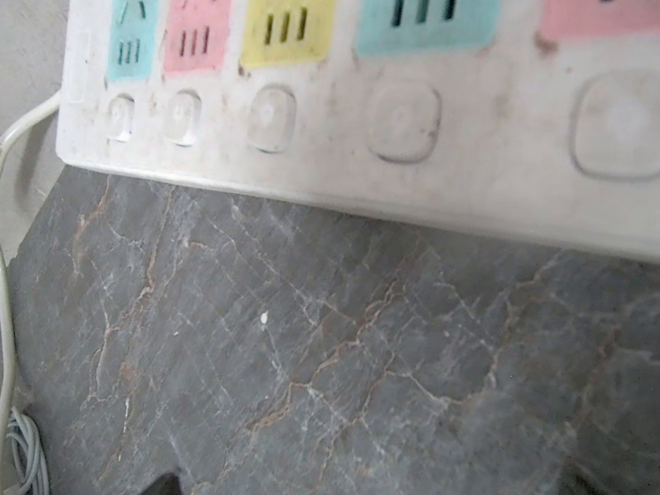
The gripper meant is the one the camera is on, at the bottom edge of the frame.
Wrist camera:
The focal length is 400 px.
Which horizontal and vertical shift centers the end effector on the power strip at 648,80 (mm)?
right 46 millimetres / up 83 millimetres
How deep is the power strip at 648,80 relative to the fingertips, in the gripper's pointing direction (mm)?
approximately 12 millimetres
